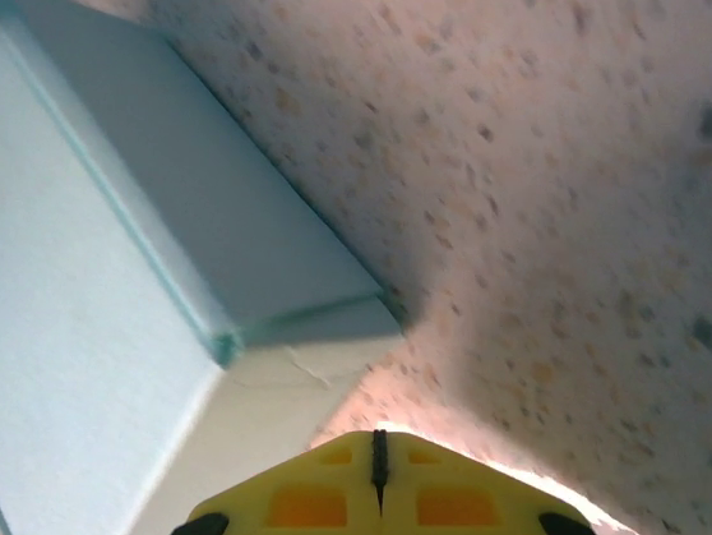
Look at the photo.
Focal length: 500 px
(1) Say whether the spot at (75, 512) is located less than 6 centimeters from the camera that shot this. Return a boolean.
Solution: false
(2) Camera-to-spot at (176, 27) range? Use a full sentence.
Solution: Measured from the camera, the spot at (176, 27) is 14.0 centimeters away.
(3) How far is the spot at (420, 87) from where the picture was taken? Use a full sentence.
Solution: The range from the camera to the spot at (420, 87) is 9.8 centimeters.
(4) Please verify whether the lens is less than 20 centimeters from the spot at (624, 278). Return a boolean.
Solution: true
(5) what depth is the spot at (401, 146) at
Use a full sentence.
Solution: Along the camera's viewing axis, the spot at (401, 146) is 10.2 centimeters out.
